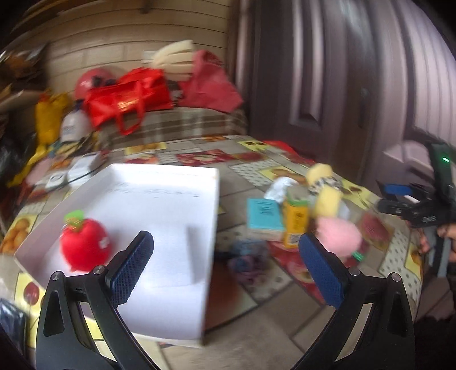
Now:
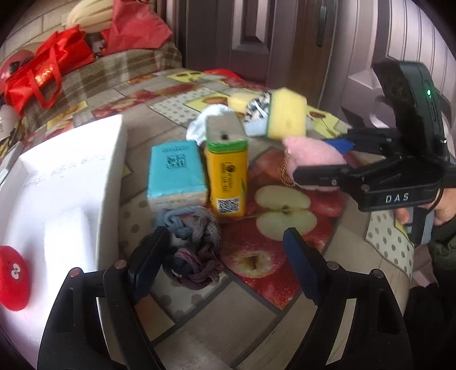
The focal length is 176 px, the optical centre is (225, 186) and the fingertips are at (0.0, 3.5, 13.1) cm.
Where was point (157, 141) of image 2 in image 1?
[241, 195]
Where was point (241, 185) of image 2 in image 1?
[304, 226]
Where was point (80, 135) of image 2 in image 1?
[179, 174]
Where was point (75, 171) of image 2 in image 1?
[172, 198]
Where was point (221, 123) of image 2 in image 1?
[293, 190]
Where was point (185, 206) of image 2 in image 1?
[269, 237]
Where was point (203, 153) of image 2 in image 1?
[280, 209]
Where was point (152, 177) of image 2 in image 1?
[252, 216]
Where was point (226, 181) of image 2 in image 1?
[297, 222]
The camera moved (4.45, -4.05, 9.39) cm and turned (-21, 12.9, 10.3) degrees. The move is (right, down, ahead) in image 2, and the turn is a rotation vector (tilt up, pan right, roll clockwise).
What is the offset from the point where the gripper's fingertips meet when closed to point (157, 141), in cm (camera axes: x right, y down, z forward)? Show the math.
Match in image 1: (241, 195)
Lens distortion: too large to triangulate
Estimated depth ≈ 23.0 cm
Right of the camera ≈ -9.7 cm
Down from the camera ≈ -6.3 cm
From the fingertips = (right, down, depth) − fingertips = (-9.7, -6.3, 23.0) − (0.0, 3.5, 13.1) = (-9.7, -9.8, 9.9) cm
Between the fingers? no
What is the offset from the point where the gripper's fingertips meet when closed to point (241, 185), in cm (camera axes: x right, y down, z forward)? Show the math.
Match in image 1: (304, 226)
Lens distortion: too large to triangulate
Estimated depth ≈ 12.4 cm
Right of the camera = (x − centre x) × depth / focal length = (241 − 225) × 12.4 / 176 = 1.1 cm
Down from the camera = (y − centre y) × depth / focal length = (185 − 186) × 12.4 / 176 = -0.1 cm
From the fingertips = (right, down, depth) − fingertips = (1.1, -0.1, 12.4) − (0.0, 3.5, 13.1) = (1.1, -3.6, -0.7) cm
Between the fingers? no
